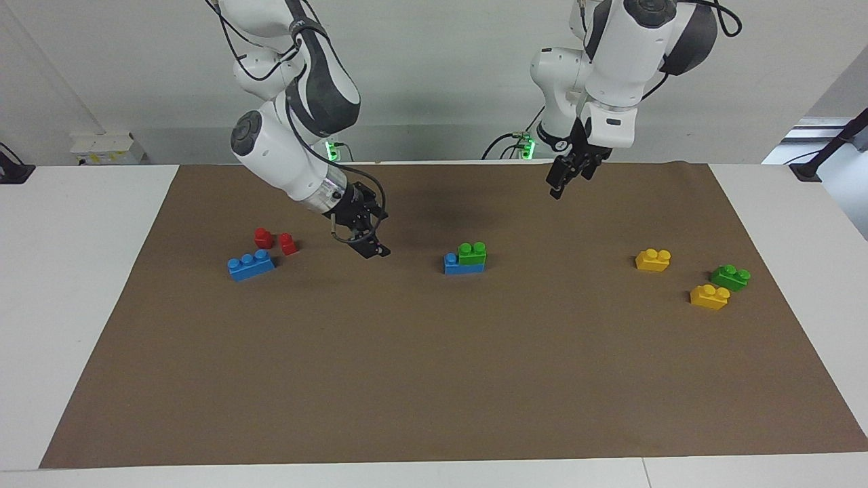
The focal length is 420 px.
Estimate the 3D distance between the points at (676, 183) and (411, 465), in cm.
105.2
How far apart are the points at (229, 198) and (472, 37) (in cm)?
106.2
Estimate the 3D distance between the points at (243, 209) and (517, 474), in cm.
92.4
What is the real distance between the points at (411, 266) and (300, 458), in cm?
47.4
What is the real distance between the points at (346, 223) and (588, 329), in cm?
59.2
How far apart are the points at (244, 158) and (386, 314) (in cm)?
48.8
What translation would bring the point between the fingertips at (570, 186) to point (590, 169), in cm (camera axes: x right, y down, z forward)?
3.9, -3.3, -0.3
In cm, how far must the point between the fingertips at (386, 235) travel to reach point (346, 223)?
12.7
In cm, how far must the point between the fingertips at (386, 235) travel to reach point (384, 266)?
19.6
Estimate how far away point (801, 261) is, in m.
1.07
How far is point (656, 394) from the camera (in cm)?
86.0
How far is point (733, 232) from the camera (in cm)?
111.5
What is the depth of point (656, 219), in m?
1.14
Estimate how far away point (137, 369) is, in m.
0.87
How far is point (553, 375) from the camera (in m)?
0.88
